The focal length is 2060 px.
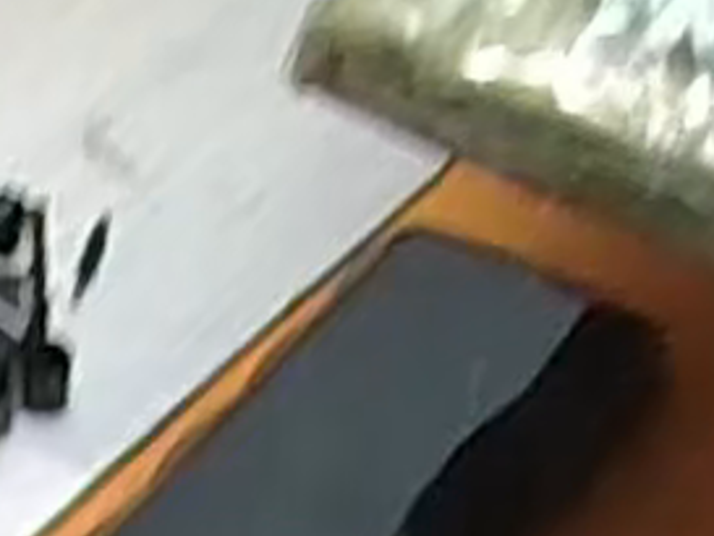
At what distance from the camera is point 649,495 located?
522mm

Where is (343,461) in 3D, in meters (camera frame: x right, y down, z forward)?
(-0.004, 0.051, 0.552)

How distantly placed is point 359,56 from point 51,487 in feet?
0.506

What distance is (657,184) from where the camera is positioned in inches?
15.18

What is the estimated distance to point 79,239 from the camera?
56.4cm

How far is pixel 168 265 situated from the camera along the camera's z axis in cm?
56.0

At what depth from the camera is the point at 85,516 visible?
1.576ft

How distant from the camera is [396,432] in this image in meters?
0.552

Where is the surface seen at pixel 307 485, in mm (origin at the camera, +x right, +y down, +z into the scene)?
(-13, 58, 552)

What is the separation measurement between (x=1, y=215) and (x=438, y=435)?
0.131 m

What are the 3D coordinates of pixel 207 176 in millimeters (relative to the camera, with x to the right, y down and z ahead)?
(-42, -26, 590)

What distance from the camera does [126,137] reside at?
60.4cm

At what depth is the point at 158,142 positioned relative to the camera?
603 mm

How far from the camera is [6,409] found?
513 mm
